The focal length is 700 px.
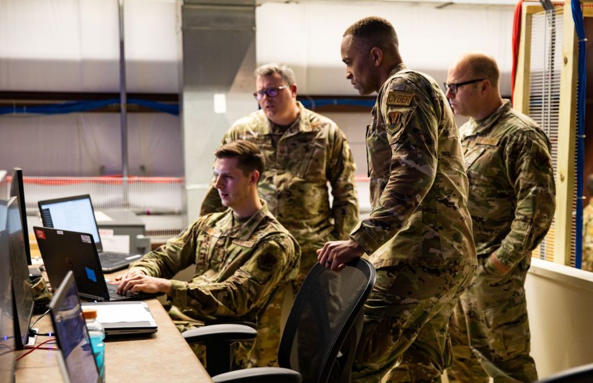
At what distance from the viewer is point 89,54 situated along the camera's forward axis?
571 centimetres

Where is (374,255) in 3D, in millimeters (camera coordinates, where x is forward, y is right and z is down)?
(2119, 238, 195)

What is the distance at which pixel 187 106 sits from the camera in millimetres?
5223

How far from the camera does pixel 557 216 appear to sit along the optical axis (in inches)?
127

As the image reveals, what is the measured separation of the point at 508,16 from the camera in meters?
6.61

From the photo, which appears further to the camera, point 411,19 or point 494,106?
point 411,19

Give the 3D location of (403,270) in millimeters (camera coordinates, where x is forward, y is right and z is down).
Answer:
(2010, 310, 229)

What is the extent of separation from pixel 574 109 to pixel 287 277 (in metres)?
1.59

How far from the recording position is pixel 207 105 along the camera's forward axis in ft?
17.1

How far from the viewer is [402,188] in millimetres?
1871

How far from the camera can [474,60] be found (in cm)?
280

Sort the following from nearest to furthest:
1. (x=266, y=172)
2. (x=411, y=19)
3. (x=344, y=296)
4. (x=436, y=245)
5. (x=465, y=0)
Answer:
(x=344, y=296) → (x=436, y=245) → (x=266, y=172) → (x=465, y=0) → (x=411, y=19)

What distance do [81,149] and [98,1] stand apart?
122cm

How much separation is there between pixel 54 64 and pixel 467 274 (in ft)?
14.9

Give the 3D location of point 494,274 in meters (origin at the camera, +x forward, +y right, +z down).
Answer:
(2.72, 0.77, 0.32)

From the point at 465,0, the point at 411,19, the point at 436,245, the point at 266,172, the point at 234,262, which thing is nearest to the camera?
the point at 436,245

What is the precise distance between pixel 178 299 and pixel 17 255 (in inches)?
27.8

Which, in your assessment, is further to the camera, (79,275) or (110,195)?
(110,195)

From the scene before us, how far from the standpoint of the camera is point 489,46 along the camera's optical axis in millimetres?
6590

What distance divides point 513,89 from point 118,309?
2.34 m

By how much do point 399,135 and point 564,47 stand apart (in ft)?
5.29

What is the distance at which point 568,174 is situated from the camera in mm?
3150

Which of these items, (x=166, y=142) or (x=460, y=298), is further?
(x=166, y=142)
